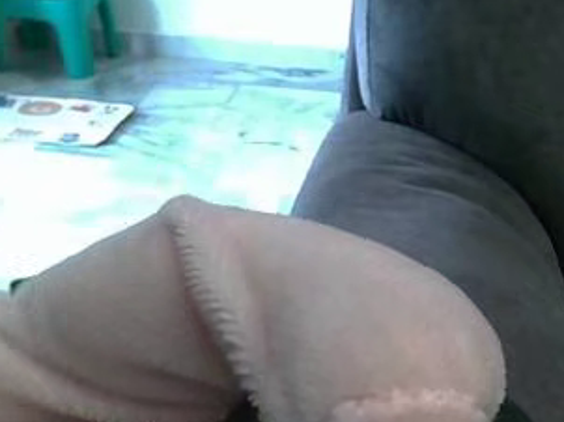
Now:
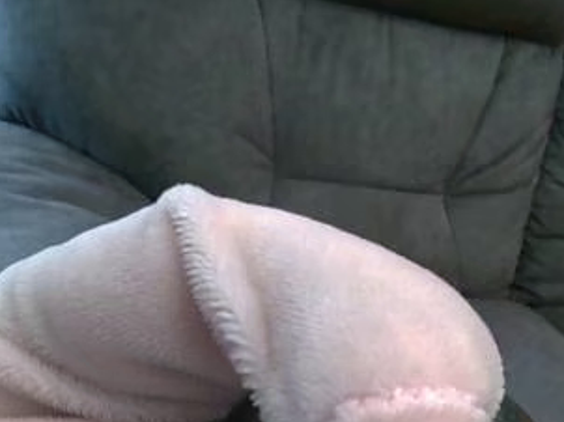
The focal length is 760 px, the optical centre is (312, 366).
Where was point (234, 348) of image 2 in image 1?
moved
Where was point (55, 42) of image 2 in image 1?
[443, 43]
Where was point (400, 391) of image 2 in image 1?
moved
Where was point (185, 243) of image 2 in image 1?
on the gripper
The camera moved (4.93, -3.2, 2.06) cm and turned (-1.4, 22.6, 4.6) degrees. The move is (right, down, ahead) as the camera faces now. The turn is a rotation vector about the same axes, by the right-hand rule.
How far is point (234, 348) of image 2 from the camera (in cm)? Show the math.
Same point in image 1: it moved, so can't triangulate
Estimated depth: about 7.7 cm
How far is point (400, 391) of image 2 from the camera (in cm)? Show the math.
Same point in image 1: it moved, so can't triangulate
Estimated depth: about 6.4 cm
